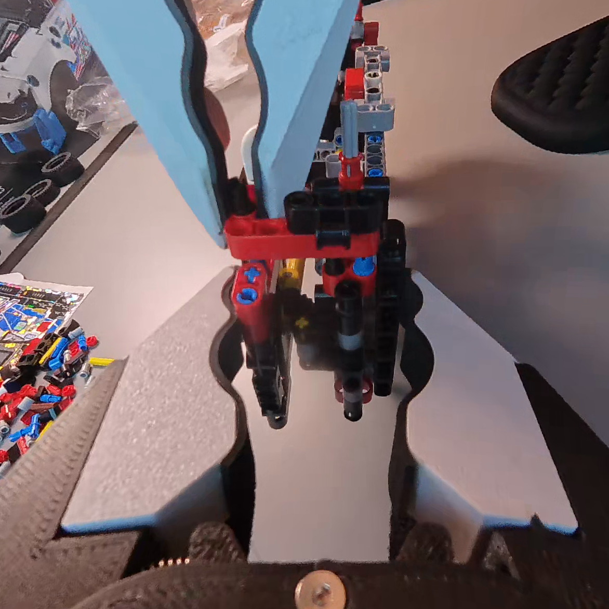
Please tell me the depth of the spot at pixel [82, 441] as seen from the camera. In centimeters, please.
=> The depth is 7.5 cm.
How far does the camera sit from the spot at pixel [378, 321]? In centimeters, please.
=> Depth: 12.6 cm.
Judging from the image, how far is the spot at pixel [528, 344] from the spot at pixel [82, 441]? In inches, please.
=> I'd say 7.2 in.
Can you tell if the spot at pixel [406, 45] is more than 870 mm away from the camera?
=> No
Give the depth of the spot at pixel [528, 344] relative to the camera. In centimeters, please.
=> Approximately 18.9 cm.
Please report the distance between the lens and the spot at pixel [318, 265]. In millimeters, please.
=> It's roughly 154 mm from the lens.
